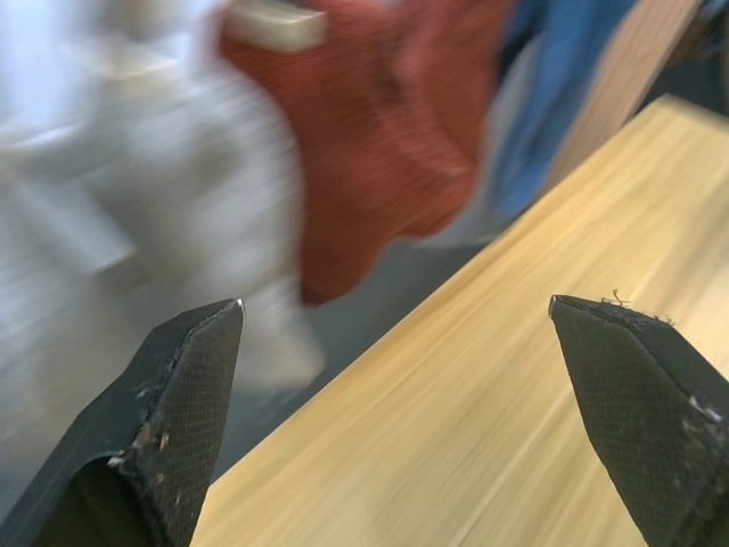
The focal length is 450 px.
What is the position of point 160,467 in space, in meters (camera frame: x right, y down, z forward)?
(-0.028, 0.027, 0.061)

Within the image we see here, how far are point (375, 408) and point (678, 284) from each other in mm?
226

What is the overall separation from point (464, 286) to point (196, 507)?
23.1cm

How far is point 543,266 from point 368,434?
0.166m

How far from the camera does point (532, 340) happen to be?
26.3 cm

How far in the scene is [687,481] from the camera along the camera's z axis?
0.062 m

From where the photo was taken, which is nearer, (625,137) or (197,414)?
(197,414)

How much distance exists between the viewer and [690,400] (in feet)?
0.199

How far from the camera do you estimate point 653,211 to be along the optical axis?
343mm

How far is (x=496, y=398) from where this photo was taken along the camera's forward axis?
0.782 feet

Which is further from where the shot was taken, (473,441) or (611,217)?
(611,217)

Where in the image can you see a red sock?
(387, 147)

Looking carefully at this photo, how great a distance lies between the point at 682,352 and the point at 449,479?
0.546 ft

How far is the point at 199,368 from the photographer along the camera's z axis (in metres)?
0.076

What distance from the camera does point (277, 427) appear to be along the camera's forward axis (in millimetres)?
232

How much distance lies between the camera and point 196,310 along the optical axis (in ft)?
0.297

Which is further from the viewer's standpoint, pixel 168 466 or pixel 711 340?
pixel 711 340

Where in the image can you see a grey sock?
[136, 229]

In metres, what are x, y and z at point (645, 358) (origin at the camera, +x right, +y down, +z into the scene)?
(0.045, 0.014, 0.071)
